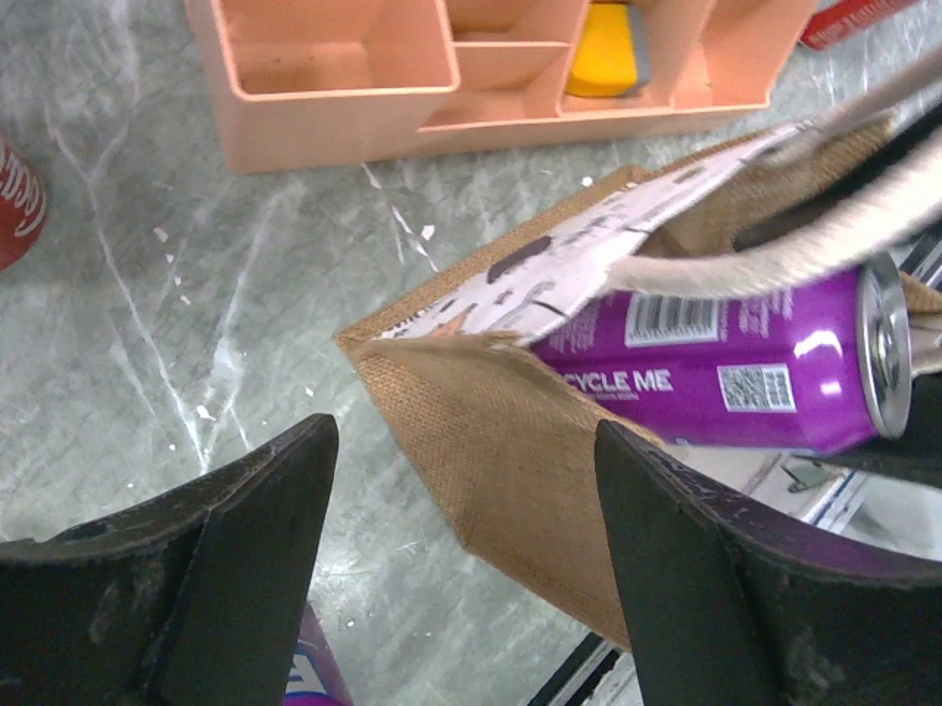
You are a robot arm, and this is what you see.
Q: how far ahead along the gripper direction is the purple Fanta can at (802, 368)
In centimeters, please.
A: Roughly 1.3 cm.
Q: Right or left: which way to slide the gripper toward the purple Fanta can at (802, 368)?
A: right
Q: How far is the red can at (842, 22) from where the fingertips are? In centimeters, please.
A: About 44.1 cm from the red can at (842, 22).
